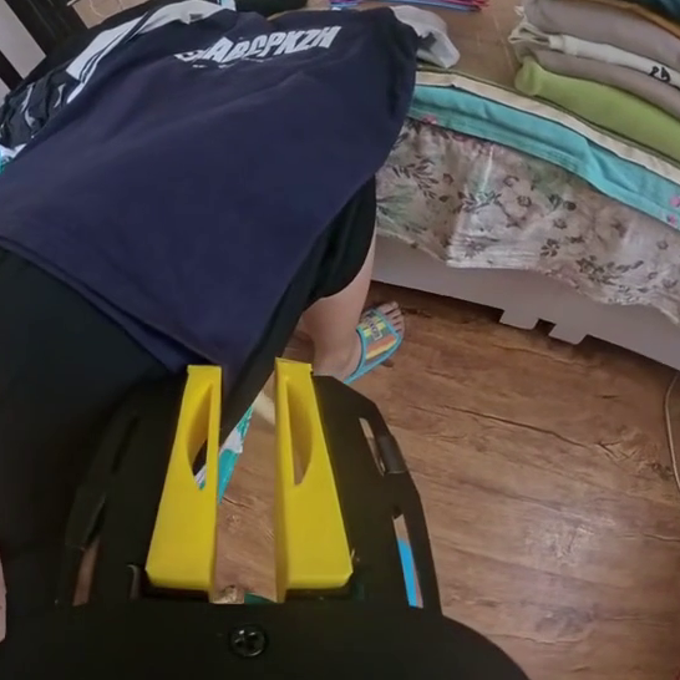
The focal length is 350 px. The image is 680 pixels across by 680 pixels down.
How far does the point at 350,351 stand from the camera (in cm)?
75.6

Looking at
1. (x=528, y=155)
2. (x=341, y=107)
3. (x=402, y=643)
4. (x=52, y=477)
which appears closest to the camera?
(x=402, y=643)

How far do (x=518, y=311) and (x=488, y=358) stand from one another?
133 millimetres

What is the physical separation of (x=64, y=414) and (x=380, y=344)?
743 millimetres

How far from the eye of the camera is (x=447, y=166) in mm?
468

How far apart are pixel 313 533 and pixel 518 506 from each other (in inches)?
32.25

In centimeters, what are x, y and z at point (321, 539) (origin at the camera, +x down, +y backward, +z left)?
(4.0, -6.4, 0.2)

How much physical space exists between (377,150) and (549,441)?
2.471 feet

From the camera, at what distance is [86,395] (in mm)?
129

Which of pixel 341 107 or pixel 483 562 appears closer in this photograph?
pixel 341 107

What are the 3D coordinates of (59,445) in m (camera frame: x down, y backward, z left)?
(0.047, -0.115, 0.124)

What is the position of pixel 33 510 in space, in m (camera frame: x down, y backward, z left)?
(0.076, -0.100, 0.133)

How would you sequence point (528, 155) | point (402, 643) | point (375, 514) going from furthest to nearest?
point (528, 155) > point (375, 514) > point (402, 643)

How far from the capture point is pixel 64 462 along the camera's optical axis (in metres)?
0.12

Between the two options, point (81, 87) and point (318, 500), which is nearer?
point (318, 500)

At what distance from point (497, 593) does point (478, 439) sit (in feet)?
1.15

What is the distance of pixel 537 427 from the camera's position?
764 millimetres

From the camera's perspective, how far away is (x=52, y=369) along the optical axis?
0.402 ft

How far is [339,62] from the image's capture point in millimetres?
353

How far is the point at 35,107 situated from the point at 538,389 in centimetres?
134.3

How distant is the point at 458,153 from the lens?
44.3cm

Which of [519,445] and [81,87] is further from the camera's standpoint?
[519,445]

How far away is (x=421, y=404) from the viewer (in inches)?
32.08
